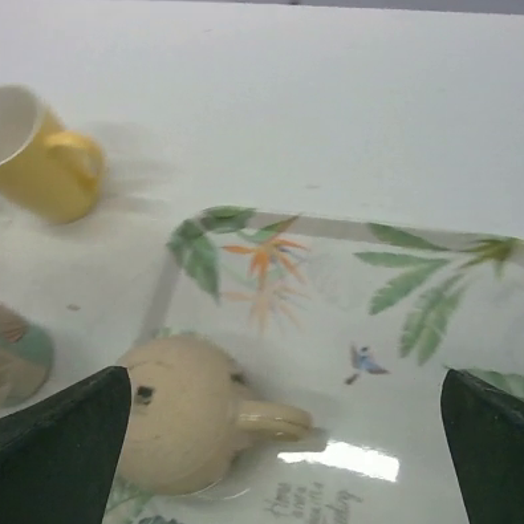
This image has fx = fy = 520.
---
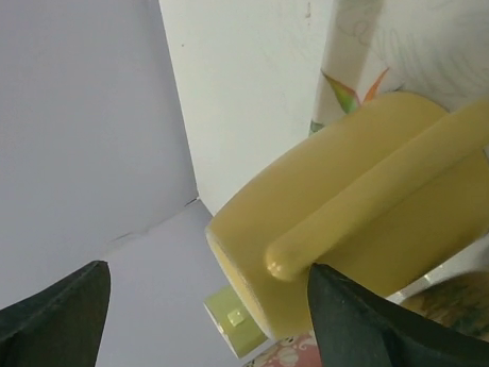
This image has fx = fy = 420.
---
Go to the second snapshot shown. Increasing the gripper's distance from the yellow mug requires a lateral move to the left.
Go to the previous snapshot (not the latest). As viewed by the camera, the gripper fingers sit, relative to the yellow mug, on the right.
